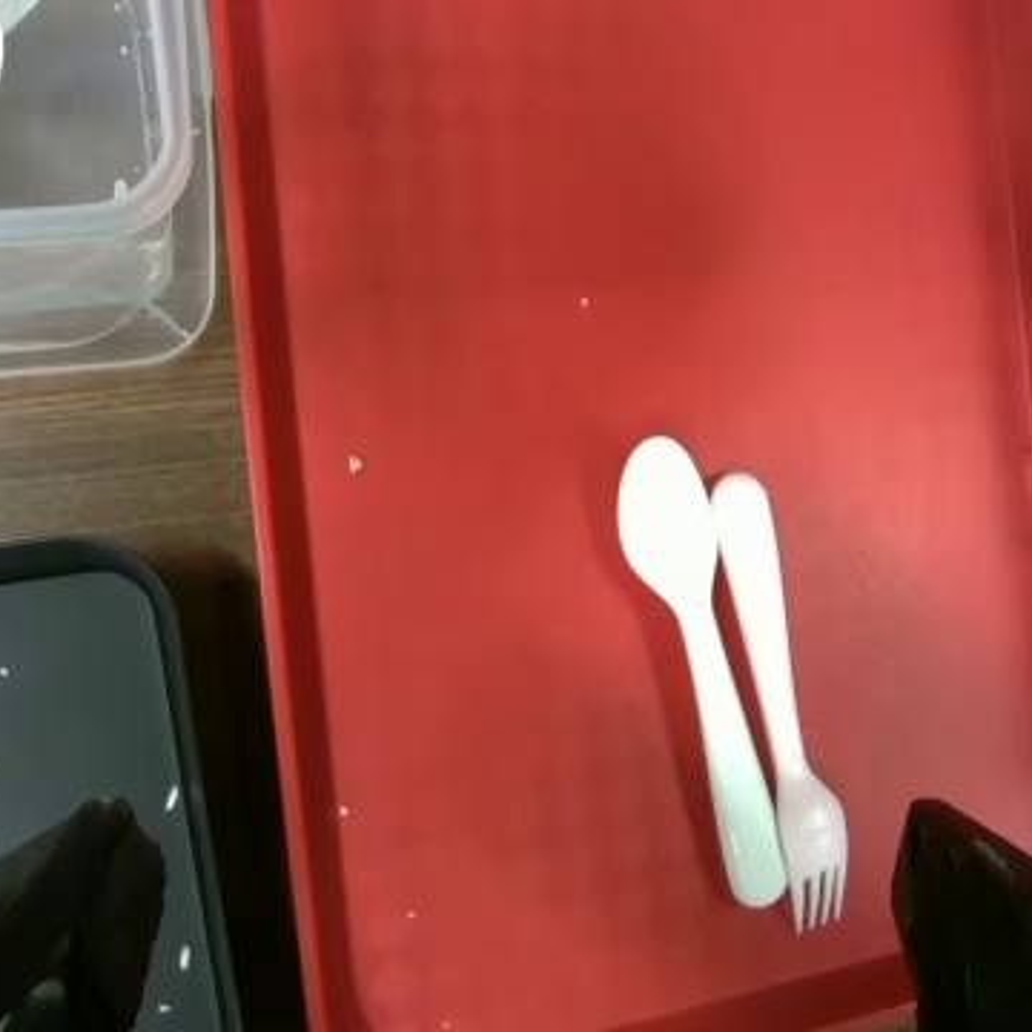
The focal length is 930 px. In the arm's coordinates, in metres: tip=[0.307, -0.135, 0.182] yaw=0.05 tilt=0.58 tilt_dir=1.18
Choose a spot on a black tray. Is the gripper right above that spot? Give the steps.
Black tray: pixel (41, 617)
Spot straight below the gripper: (356, 667)
Error right in the image ≈ -0.086 m
Error up in the image ≈ 0.015 m
Image right, in the arm's axes = (cos(yaw), sin(yaw)) = (cos(0.05), sin(0.05)) = (0.999, 0.050)
Image up, in the arm's axes = (-sin(yaw), cos(yaw)) = (-0.050, 0.999)
Move = error right × image right + error up × image up = -0.086 × (0.999, 0.050) + 0.015 × (-0.050, 0.999) = (-0.087, 0.011) m
Target = tip + move = (0.307, -0.135) + (-0.087, 0.011) = (0.220, -0.124) m
Distance to move = √((-0.087)² + 0.011²) = 0.088 m
Lined up (within 0.02 m)? 0.088 ≥ 0.02, so no
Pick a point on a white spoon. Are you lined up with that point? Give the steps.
White spoon: pixel (663, 505)
Spot straight below the gripper: (356, 667)
Error right in the image ≈ 0.095 m
Error up in the image ≈ 0.050 m
Image right, in the arm's axes = (cos(yaw), sin(yaw)) = (cos(0.05), sin(0.05)) = (0.999, 0.050)
Image up, in the arm's axes = (-sin(yaw), cos(yaw)) = (-0.050, 0.999)
Move = error right × image right + error up × image up = 0.095 × (0.999, 0.050) + 0.050 × (-0.050, 0.999) = (0.092, 0.055) m
Target = tip + move = (0.307, -0.135) + (0.092, 0.055) = (0.399, -0.080) m
Distance to move = √(0.092² + 0.055²) = 0.107 m
Lined up (within 0.02 m)? 0.107 ≥ 0.02, so no
